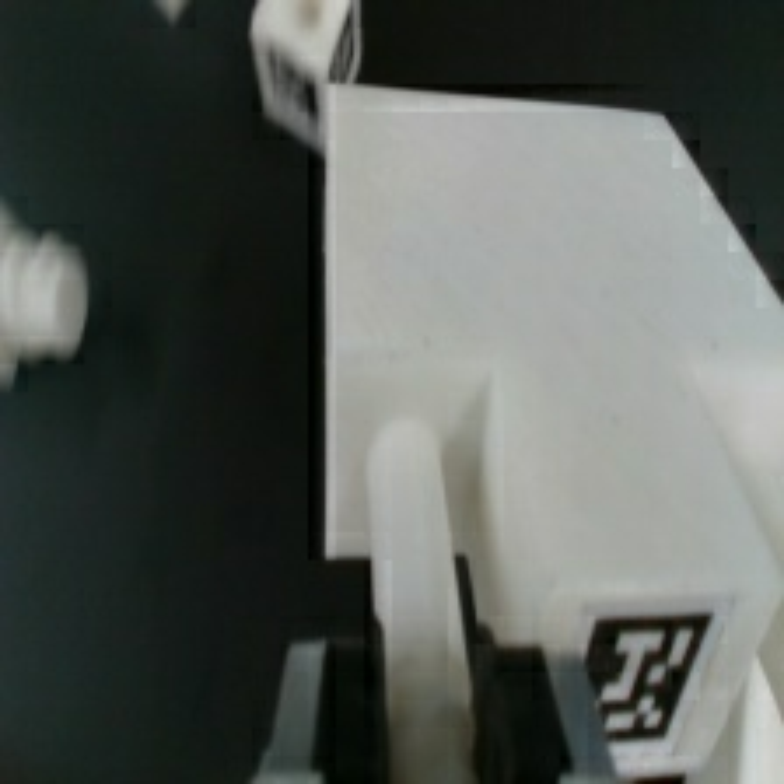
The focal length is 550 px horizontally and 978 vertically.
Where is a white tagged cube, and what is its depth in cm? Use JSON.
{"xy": [299, 47], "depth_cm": 20.2}
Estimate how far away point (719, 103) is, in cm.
23.3
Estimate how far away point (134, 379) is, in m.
0.205
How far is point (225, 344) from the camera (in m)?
0.208
